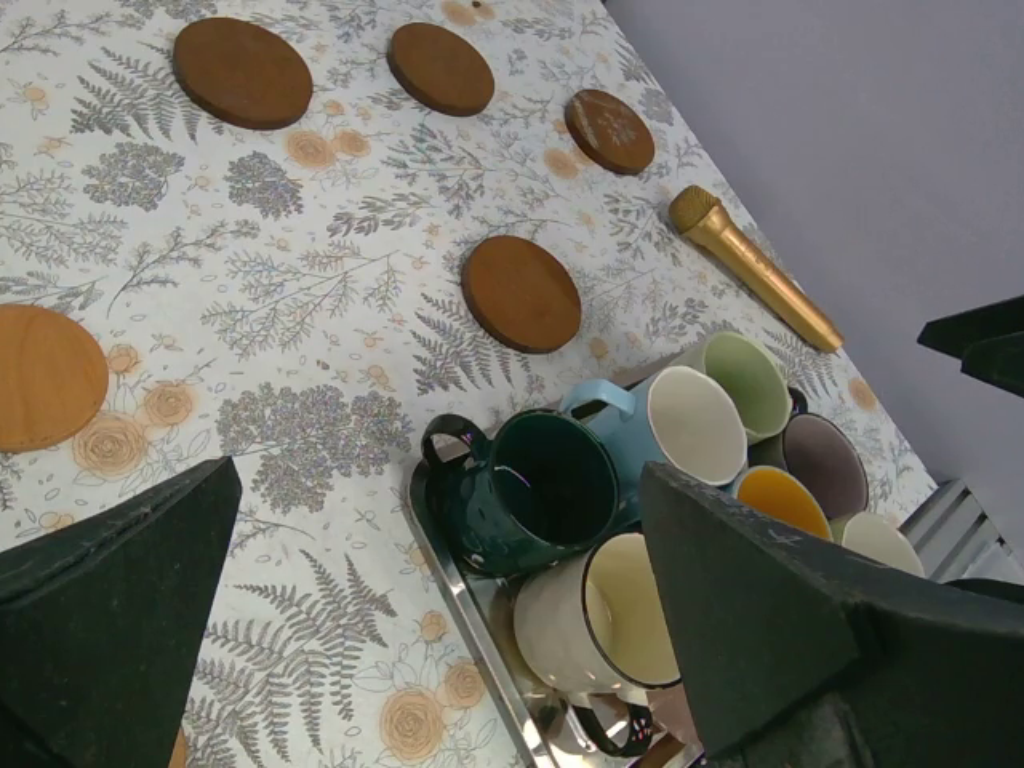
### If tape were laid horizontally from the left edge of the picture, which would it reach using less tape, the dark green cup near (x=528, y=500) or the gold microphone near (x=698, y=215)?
The dark green cup.

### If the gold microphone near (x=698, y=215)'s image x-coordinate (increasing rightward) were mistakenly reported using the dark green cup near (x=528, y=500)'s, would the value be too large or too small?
Too small.

